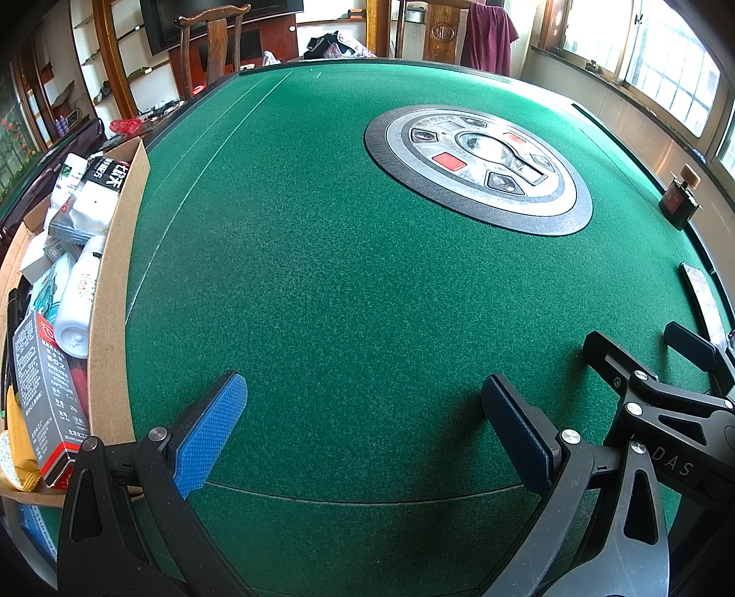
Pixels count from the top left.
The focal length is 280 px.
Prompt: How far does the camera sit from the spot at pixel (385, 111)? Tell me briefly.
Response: The depth is 0.255 m.

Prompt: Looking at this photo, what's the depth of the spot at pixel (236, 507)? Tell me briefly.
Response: Roughly 0.081 m from the viewpoint.

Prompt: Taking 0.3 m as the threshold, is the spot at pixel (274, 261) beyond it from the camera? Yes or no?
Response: no

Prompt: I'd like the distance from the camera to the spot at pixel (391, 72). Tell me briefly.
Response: Approximately 0.372 m.

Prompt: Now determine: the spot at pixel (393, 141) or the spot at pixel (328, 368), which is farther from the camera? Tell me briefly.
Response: The farther one is the spot at pixel (393, 141).

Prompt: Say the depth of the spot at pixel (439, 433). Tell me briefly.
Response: Estimated at 0.101 m.

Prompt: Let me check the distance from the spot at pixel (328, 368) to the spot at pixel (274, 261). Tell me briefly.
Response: 0.066 m

